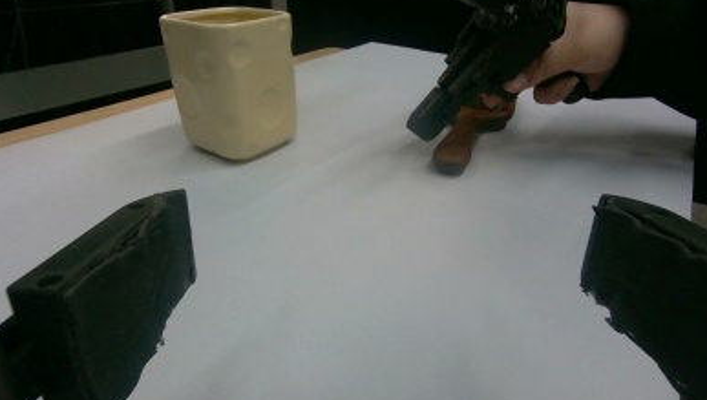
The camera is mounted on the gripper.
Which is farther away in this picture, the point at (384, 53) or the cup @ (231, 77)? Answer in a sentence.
For the point at (384, 53) versus the cup @ (231, 77), the deeper object is the point at (384, 53).
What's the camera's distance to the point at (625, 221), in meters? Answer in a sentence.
Relative to the camera, the point at (625, 221) sits at a depth of 0.074 m.
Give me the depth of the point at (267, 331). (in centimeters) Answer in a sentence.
Seen from the camera, the point at (267, 331) lies at a depth of 19.2 cm.
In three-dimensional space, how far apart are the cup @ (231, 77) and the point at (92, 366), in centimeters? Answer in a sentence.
From the cup @ (231, 77) to the point at (92, 366) it is 26.1 cm.
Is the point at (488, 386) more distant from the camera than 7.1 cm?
yes
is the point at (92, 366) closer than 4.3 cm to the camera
no
